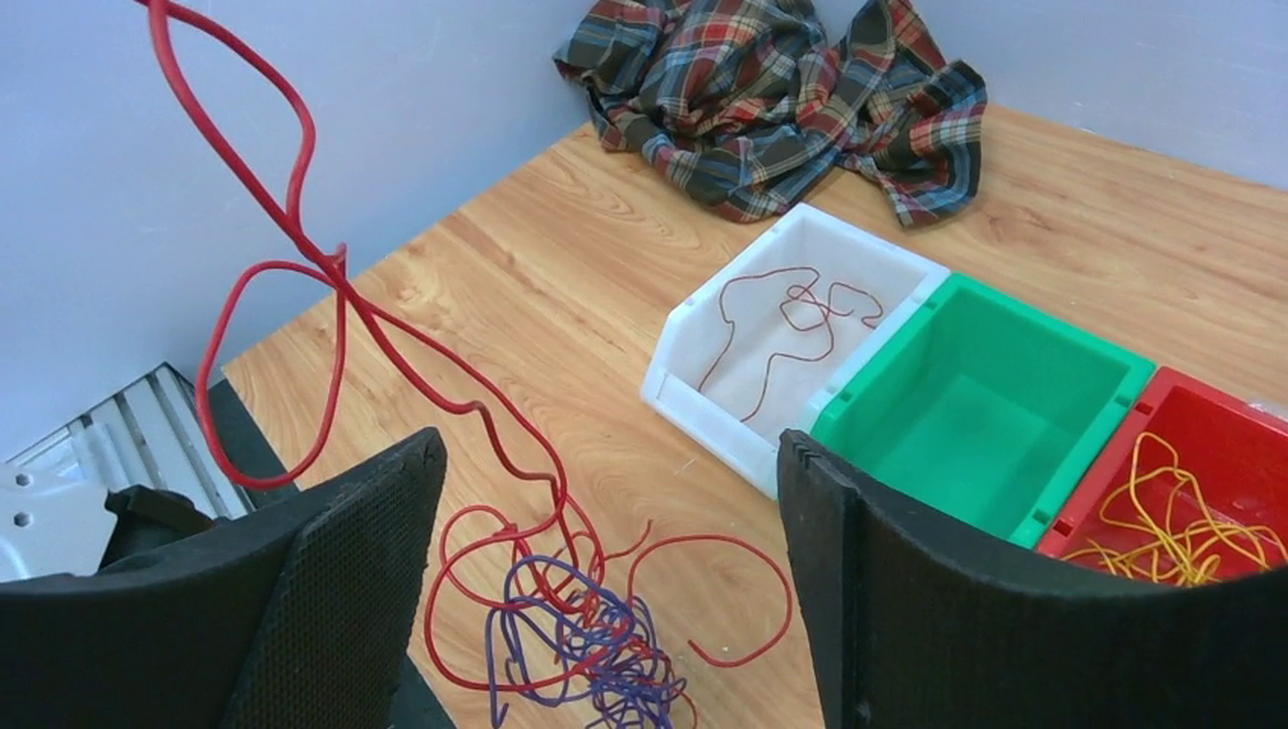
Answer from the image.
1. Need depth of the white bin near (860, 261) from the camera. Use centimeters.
45.9 cm
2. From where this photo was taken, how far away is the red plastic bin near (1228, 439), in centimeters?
34.1 cm
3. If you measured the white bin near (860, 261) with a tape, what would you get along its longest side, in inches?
7.3 in
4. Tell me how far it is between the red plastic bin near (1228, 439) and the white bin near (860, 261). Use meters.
0.224 m
